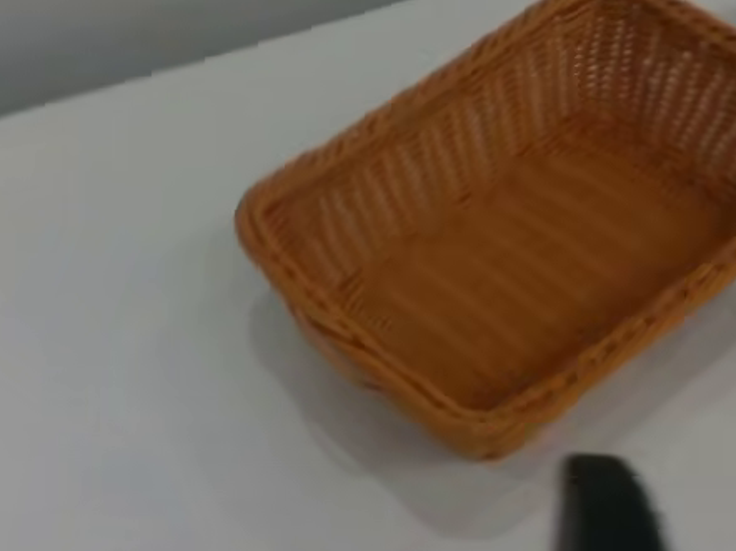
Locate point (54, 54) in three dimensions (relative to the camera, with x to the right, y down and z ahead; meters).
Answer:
(-0.230, -0.162, 0.758)

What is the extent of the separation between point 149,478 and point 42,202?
21.3cm

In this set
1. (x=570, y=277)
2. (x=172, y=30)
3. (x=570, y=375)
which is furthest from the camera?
(x=172, y=30)

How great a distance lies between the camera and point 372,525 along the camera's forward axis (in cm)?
48.6

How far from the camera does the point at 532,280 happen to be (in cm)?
56.3

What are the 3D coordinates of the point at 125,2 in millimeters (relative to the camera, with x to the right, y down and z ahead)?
(-177, -199, 756)

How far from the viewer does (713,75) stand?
1.913 ft

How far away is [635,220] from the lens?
23.04 inches

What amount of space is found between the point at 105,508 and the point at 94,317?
0.395 feet

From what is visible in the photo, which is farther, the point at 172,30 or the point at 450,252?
the point at 172,30

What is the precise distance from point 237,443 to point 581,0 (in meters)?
0.324

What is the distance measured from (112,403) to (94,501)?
0.056 meters

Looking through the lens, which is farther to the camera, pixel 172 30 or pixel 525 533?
pixel 172 30

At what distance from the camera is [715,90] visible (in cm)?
58.5

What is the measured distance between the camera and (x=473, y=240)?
1.916 ft

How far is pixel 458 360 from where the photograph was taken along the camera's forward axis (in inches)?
21.09

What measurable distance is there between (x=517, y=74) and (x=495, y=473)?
0.238 meters

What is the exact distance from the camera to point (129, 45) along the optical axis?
77.7cm

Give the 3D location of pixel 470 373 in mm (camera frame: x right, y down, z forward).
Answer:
(54, 51, 530)

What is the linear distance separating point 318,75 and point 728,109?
26.6cm

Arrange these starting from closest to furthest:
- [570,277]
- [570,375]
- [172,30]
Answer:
1. [570,375]
2. [570,277]
3. [172,30]

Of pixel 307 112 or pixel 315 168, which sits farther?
pixel 307 112

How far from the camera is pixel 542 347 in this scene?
0.536m
